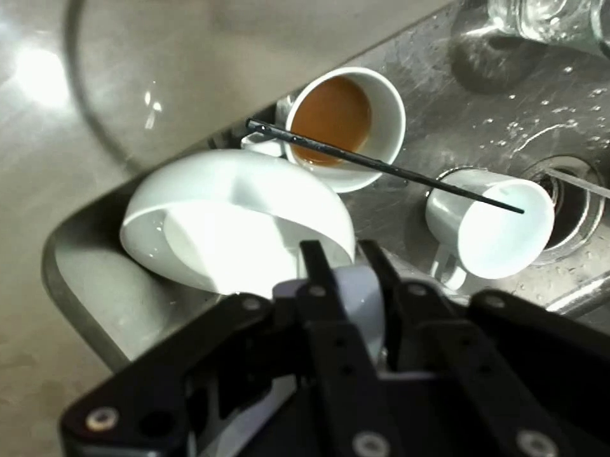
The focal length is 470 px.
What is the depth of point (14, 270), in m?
0.199
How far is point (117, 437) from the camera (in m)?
0.080
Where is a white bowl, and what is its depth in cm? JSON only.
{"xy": [220, 221], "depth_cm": 37.8}
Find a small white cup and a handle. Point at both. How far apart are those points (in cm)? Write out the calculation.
Small white cup: at (494, 238), depth ≈ 38.9 cm
Handle: at (446, 270), depth ≈ 41.5 cm
Difference in the image plane ≈ 4.1 cm
Depth difference = 41.5 − 38.9 = 2.6 cm
Straight-line distance = √(difference in the image plane² + depth difference²) = √(4.1² + 2.6²) = 4.9 cm
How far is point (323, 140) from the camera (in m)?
0.371
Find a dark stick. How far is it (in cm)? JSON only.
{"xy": [392, 170], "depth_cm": 33.5}
